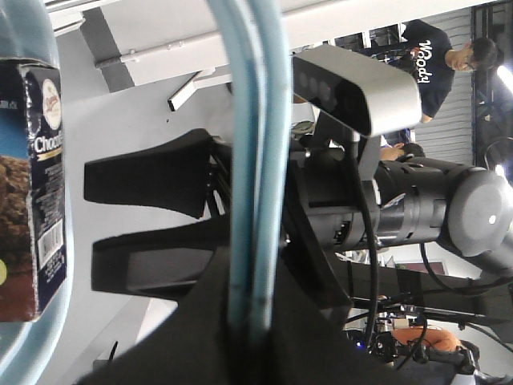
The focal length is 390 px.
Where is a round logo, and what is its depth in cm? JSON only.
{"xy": [52, 112], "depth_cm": 21.0}
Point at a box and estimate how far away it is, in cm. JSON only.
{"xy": [33, 248], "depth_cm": 19.7}
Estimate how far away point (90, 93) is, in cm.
133.7
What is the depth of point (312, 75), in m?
0.200
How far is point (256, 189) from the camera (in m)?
0.085
